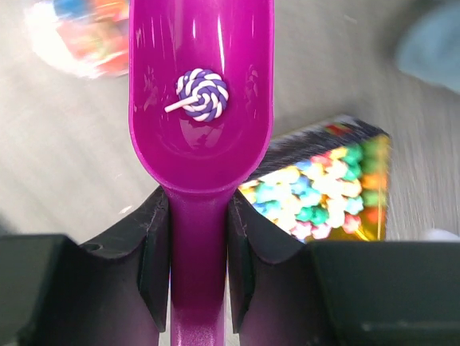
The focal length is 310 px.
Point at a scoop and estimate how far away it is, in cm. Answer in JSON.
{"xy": [202, 14], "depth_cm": 13.1}
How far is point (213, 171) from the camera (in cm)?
12.4
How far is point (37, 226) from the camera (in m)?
0.30
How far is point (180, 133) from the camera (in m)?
0.14
